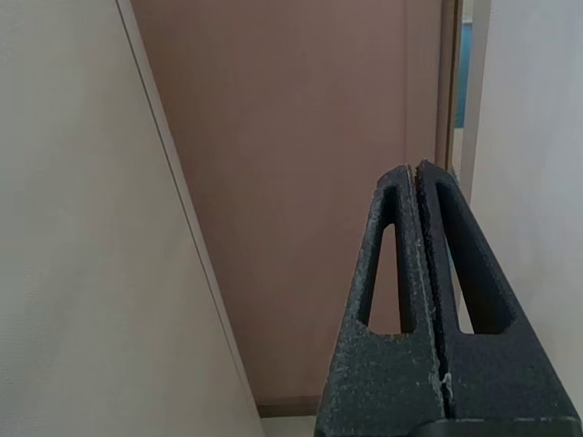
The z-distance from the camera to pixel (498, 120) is 17.0 inches.
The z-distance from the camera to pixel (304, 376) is 33.3 inches.
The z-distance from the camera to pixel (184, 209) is 18.4 inches.
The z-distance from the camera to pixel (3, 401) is 9.9 inches.
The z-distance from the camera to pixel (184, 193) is 18.5 inches.
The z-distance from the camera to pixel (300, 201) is 24.5 inches.
